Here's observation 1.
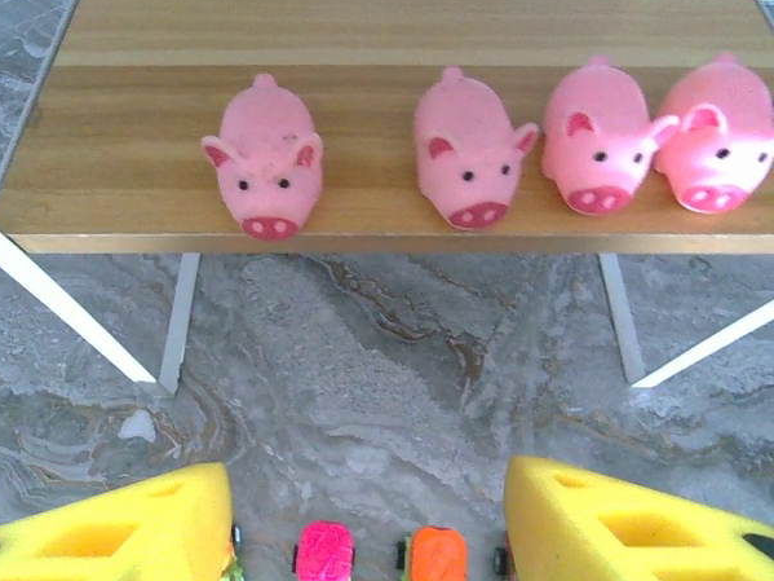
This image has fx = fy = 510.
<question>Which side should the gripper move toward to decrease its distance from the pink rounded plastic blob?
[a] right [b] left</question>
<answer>a</answer>
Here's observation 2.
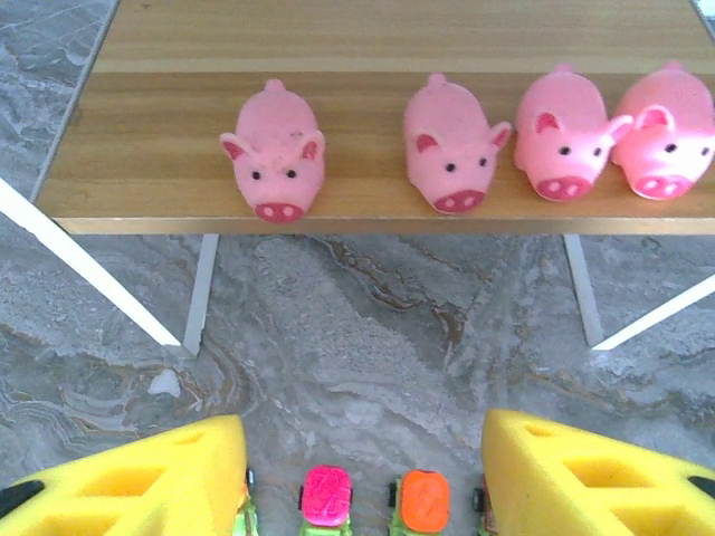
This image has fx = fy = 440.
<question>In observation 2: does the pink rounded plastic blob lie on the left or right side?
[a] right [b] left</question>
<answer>a</answer>
